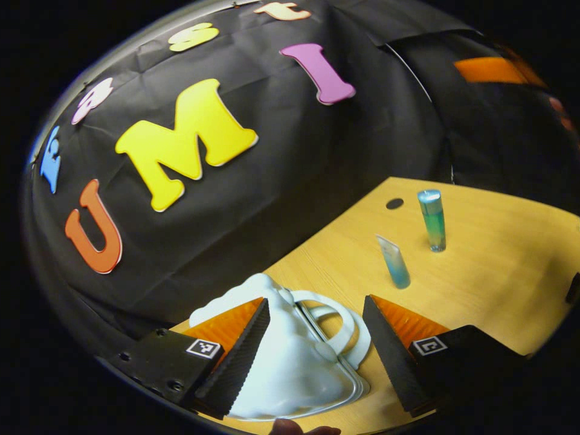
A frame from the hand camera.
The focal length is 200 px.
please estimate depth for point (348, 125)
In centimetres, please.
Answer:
I'd say 47.8 centimetres.
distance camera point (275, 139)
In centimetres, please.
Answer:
It's about 44.2 centimetres away.
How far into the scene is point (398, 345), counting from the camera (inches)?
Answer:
I'd estimate 2.4 inches.
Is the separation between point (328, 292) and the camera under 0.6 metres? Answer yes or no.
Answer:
yes
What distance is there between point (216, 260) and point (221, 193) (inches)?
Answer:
Roughly 8.0 inches in a straight line.
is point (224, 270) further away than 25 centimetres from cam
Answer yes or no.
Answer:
yes
